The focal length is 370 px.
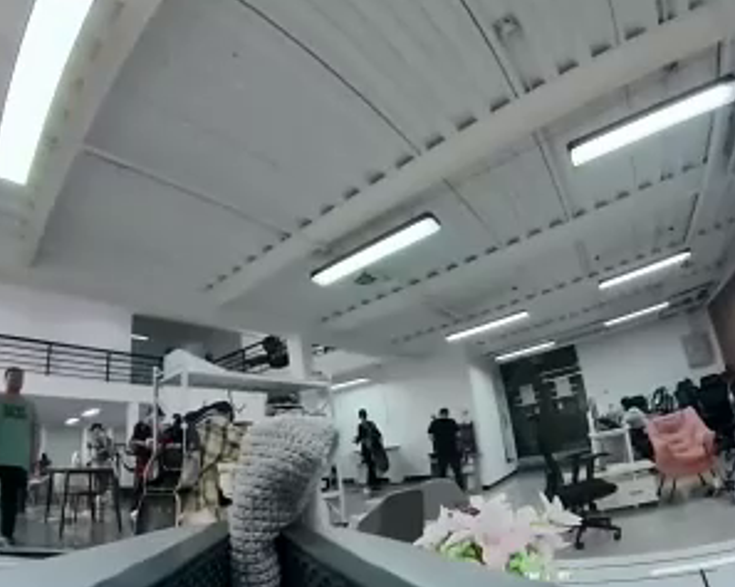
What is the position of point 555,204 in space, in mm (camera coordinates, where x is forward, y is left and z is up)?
(3669, -1852, 875)

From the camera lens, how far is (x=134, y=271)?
3.190 metres

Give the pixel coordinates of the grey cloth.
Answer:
(263, 568)

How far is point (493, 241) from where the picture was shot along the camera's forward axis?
13.677 ft

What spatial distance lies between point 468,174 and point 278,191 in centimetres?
150.8

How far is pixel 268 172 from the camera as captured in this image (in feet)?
8.286

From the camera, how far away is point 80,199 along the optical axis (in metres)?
2.161

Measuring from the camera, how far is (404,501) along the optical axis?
1830mm

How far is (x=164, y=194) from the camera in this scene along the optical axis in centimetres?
242.3

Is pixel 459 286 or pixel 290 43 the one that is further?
pixel 459 286

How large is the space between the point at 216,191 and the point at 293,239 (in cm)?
87.6

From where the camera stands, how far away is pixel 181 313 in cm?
366.1

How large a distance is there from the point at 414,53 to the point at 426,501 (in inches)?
106.52

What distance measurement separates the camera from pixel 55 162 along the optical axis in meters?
1.614

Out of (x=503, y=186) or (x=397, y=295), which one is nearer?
(x=503, y=186)

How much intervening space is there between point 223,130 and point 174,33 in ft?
2.245

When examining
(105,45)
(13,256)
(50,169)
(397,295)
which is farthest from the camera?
(397,295)

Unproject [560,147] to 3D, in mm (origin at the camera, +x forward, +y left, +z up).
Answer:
(2891, -1544, 1141)
